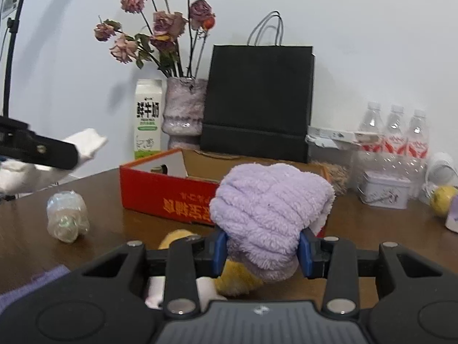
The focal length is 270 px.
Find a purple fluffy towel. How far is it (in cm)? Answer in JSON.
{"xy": [262, 206], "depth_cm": 12.8}
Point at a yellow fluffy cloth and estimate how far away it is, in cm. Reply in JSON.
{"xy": [236, 282], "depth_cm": 22.5}
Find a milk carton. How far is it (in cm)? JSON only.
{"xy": [148, 111], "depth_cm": 65.1}
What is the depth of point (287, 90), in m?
0.59
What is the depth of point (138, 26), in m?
0.80
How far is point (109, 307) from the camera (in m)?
0.05
